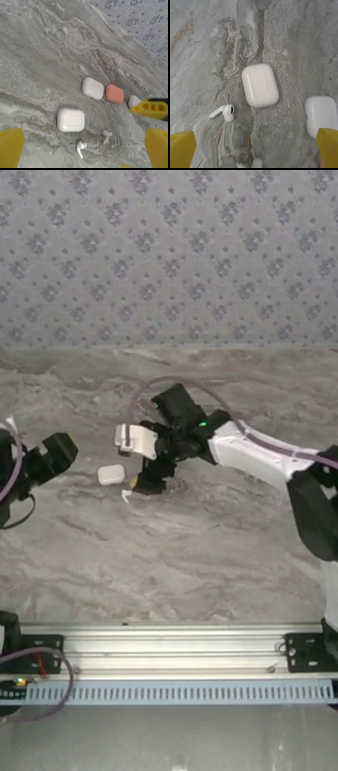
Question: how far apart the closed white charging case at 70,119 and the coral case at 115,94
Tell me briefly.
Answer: ~6.0 in

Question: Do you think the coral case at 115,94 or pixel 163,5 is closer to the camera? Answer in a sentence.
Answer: It's the coral case at 115,94.

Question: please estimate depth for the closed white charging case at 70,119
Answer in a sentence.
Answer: It's about 10.2 in away.

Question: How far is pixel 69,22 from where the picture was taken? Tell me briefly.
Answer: Around 14.4 in.

